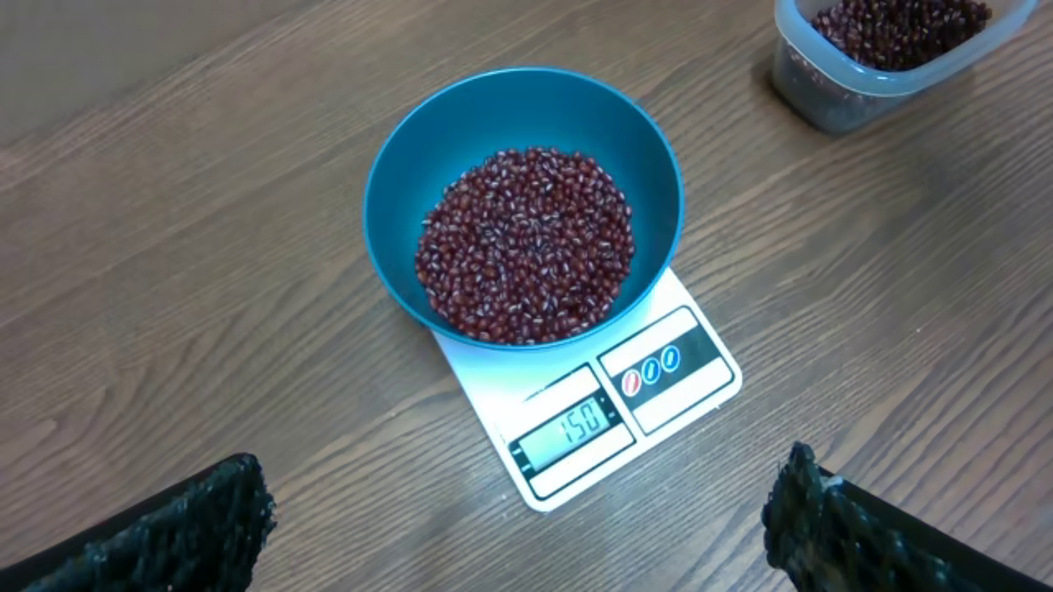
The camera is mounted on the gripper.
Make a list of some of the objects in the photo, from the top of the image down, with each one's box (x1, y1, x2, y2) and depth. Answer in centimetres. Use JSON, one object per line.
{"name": "clear plastic container", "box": [772, 0, 1037, 133], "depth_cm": 35.4}
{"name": "blue bowl", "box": [364, 67, 684, 350], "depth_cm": 32.6}
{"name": "dark red bean", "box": [415, 148, 635, 344], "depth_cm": 32.2}
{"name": "white digital kitchen scale", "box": [436, 270, 742, 511], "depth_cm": 31.9}

